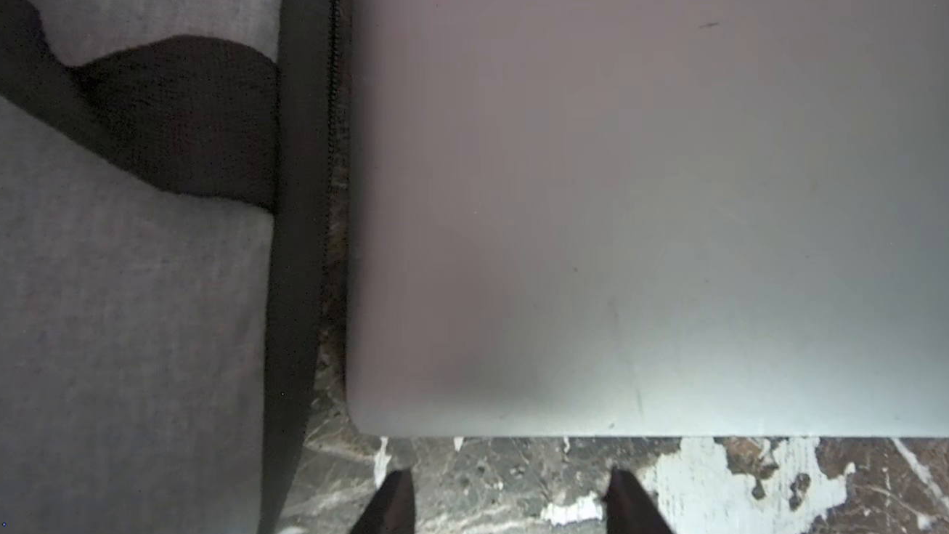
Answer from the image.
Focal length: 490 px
Compared with the grey cloth near <49, 299>, is the grey laptop near <702, 172> further right or left in the photo?
=> right
In the image, going from the grey laptop near <702, 172> to the grey cloth near <49, 299>, is the direction up or down?
=> down
